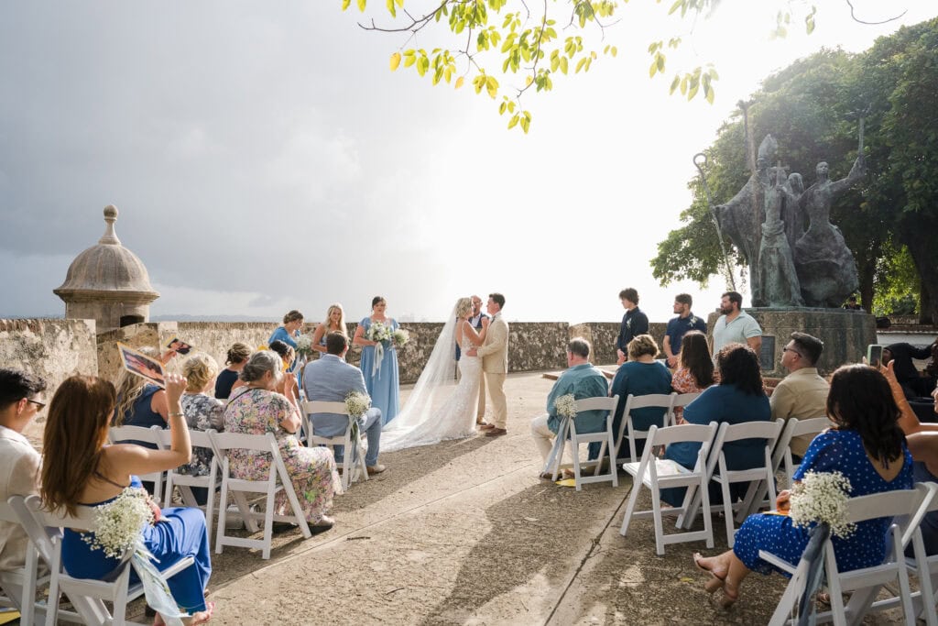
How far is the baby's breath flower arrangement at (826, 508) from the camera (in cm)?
238.5
